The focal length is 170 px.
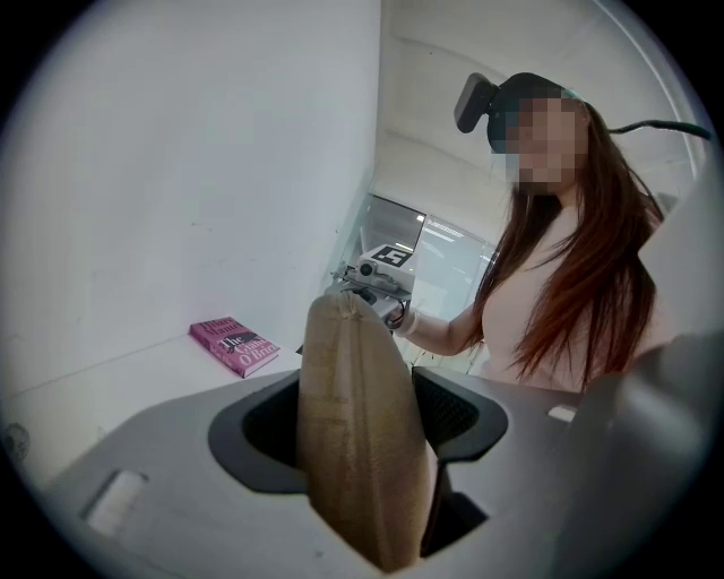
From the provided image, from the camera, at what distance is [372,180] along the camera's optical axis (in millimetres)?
2009

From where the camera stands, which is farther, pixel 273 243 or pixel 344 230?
pixel 344 230

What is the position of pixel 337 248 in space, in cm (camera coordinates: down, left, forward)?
(-40.1, 25.0, 174.9)

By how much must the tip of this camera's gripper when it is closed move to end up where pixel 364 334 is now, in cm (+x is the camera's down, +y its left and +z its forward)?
(-2.5, 0.6, -1.2)

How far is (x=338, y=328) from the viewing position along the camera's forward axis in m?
0.096

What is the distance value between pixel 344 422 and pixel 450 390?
0.173 feet

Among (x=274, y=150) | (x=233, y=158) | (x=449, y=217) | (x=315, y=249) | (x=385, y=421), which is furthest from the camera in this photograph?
(x=449, y=217)

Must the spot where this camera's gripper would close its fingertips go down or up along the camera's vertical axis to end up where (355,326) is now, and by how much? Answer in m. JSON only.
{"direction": "up", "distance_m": 0.030}

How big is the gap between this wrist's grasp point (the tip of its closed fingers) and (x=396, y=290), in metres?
0.150

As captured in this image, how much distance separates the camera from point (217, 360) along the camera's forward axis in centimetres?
36.0

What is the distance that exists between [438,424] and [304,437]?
0.071m

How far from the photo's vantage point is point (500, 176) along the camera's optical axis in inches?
61.49

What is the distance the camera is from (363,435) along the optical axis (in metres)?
0.062

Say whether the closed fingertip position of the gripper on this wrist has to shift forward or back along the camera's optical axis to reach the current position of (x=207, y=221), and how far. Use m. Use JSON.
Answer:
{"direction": "forward", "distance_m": 0.234}

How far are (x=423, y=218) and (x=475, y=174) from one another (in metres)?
0.901

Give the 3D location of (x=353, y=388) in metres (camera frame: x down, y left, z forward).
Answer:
(0.051, 0.004, 0.078)

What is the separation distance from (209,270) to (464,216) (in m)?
2.663

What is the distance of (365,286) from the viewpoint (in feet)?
0.799

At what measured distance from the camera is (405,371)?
0.318 ft

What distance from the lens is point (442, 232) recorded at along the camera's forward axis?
2275 mm

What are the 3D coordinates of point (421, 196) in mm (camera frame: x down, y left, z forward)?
(-1197, -790, 2038)

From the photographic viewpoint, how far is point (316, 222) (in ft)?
3.416

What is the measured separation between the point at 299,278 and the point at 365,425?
1158mm

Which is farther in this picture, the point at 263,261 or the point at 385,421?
the point at 263,261

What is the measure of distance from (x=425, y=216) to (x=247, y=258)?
90.00 inches

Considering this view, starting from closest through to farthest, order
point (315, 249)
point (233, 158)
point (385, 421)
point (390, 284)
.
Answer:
point (385, 421), point (390, 284), point (233, 158), point (315, 249)
